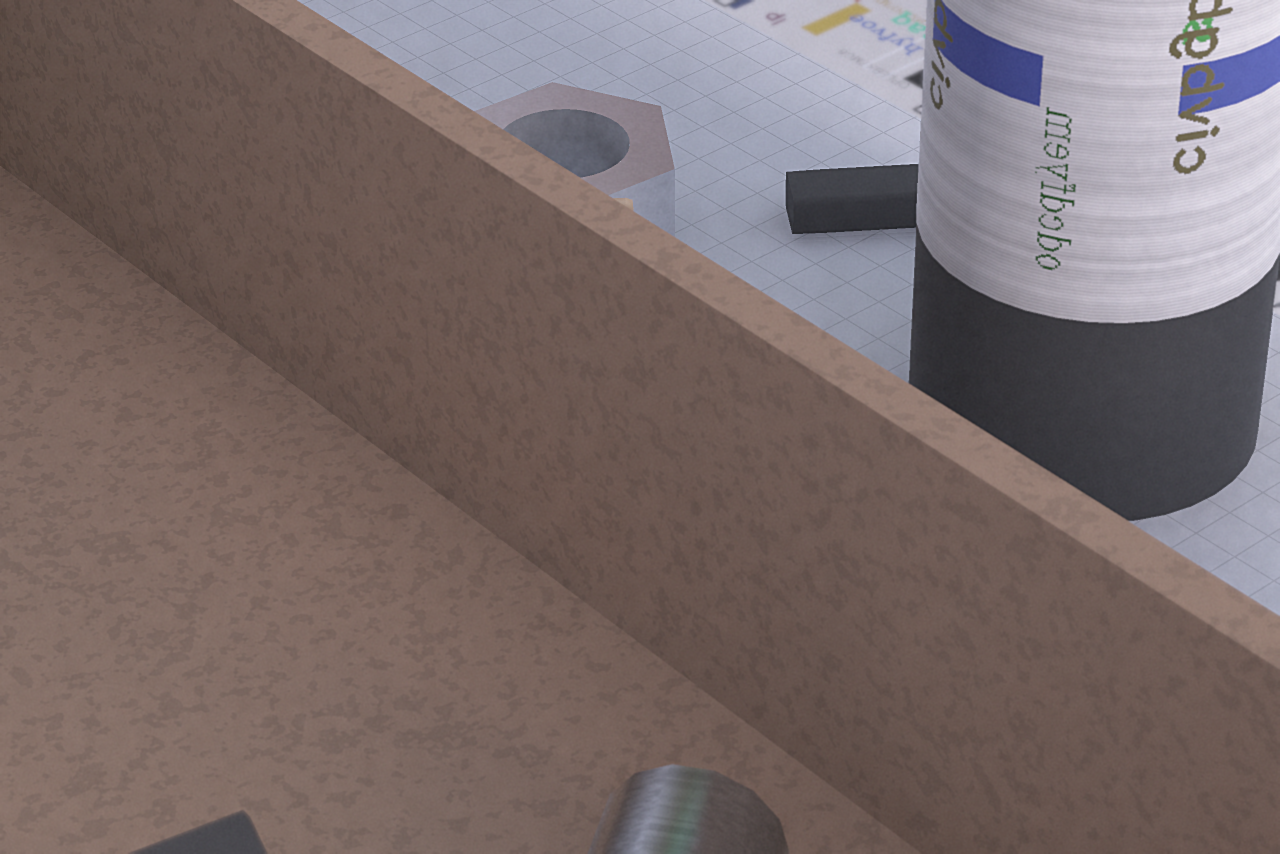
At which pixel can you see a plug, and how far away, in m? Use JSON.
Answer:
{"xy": [852, 199], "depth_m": 0.626}

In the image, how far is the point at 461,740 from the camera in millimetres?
513

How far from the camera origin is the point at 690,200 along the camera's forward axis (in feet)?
2.101

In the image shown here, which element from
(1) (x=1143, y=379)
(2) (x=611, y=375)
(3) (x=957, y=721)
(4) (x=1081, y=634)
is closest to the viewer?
(4) (x=1081, y=634)

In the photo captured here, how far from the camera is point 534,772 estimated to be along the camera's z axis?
507 mm

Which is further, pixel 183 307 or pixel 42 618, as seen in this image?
pixel 183 307

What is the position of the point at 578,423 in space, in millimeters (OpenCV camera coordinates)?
(-9, -1, 519)

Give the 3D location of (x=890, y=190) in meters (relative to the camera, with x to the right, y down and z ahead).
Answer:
(0.046, -0.044, 0.627)

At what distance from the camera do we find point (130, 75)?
58.9 centimetres

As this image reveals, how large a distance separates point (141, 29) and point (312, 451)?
0.257ft

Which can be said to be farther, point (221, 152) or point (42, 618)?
point (221, 152)

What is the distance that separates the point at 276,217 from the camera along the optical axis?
0.568m

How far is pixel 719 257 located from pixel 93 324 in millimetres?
115

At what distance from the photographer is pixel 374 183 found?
53.8 centimetres

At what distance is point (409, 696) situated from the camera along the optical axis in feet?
1.709

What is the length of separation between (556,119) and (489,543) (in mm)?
109

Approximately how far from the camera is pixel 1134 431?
54.9 cm

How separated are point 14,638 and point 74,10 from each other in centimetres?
12.4
